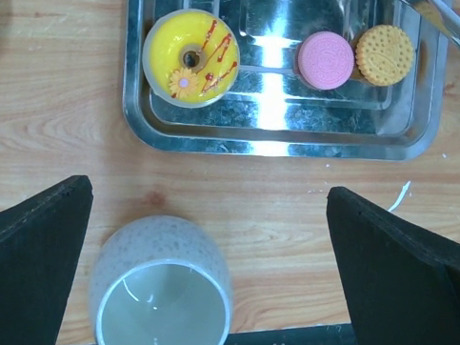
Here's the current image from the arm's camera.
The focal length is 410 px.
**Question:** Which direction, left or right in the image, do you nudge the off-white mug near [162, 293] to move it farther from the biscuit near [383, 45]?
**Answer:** left

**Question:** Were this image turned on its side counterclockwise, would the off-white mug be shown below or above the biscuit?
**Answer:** below

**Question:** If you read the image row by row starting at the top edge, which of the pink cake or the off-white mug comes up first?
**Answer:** the pink cake

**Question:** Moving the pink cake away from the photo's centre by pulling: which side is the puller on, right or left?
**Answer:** right

